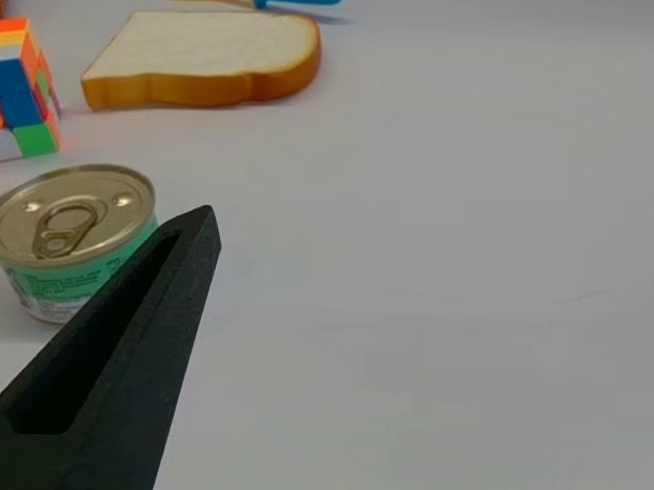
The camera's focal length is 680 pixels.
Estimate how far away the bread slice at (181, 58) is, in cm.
47.8
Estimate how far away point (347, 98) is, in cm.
47.5
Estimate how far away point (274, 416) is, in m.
0.279
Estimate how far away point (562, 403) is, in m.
0.284
